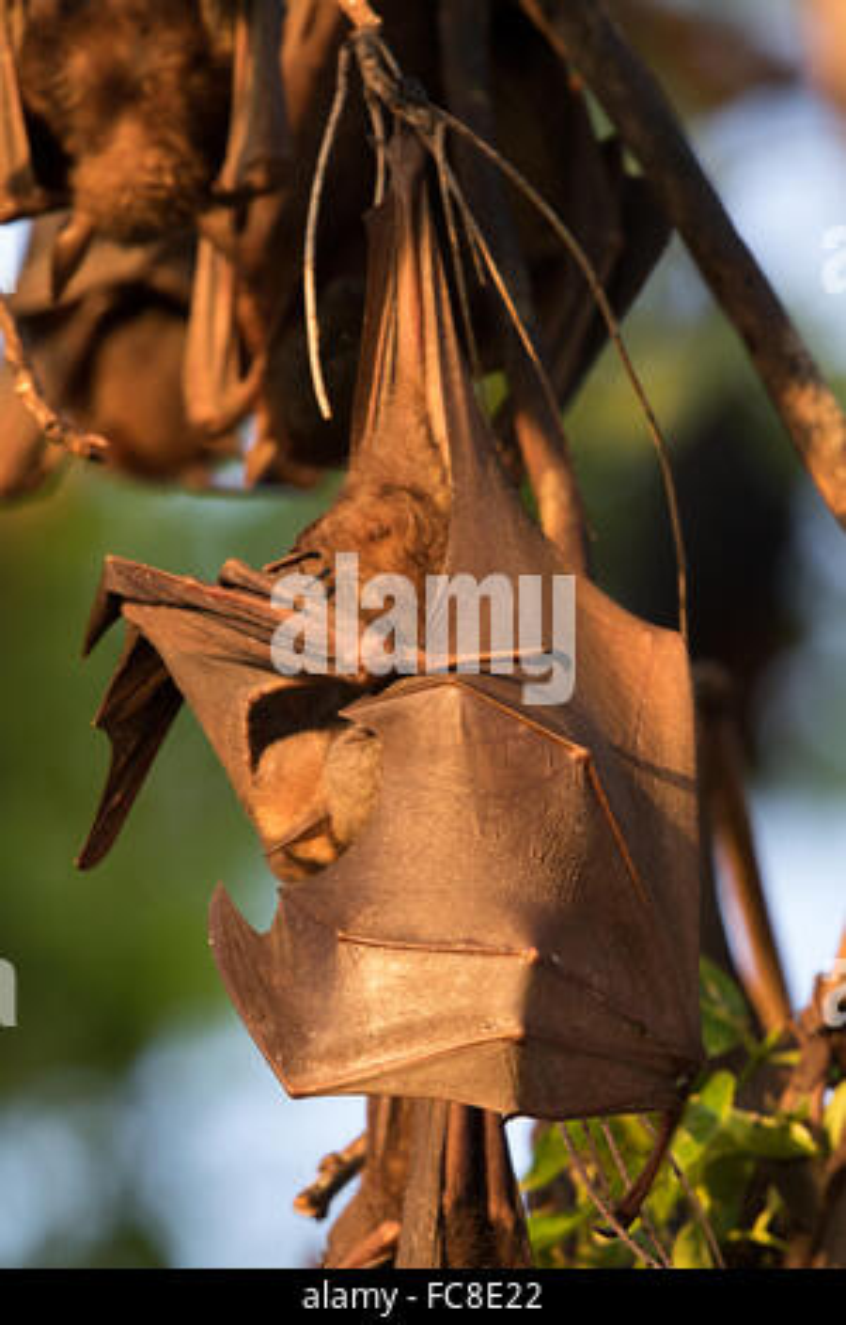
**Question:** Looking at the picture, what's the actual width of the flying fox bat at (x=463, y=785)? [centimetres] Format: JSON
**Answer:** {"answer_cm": 17.0}

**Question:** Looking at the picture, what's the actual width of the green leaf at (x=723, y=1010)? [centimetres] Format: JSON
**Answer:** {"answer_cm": 1.6}

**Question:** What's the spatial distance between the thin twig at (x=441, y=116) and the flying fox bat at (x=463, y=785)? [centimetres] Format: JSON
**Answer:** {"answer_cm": 20.9}

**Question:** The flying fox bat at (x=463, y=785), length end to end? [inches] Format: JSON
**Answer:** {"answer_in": 10.6}

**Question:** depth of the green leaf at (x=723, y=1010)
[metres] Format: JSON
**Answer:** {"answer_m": 1.055}

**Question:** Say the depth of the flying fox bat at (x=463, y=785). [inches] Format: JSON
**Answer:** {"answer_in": 31.8}

